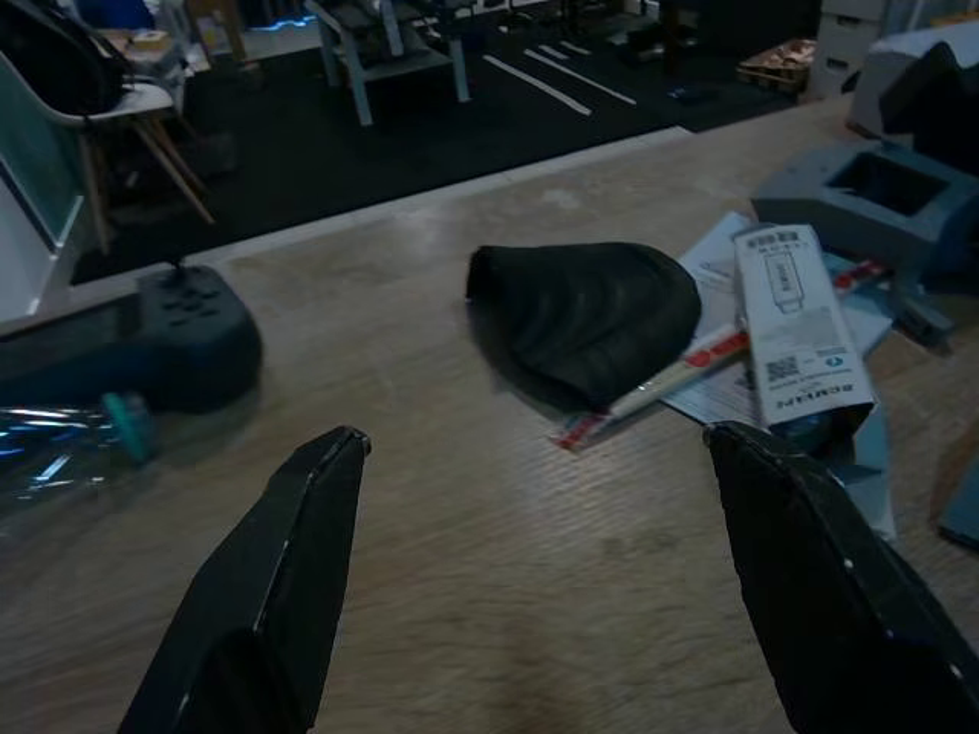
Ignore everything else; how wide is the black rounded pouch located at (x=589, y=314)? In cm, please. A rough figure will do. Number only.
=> 10
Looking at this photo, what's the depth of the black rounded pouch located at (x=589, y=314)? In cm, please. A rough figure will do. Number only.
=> 27
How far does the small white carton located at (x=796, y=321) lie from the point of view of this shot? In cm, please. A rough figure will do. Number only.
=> 22
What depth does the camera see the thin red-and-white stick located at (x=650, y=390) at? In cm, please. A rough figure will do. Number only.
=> 24
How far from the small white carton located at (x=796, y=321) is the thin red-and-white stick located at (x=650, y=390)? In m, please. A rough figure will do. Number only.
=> 0.06
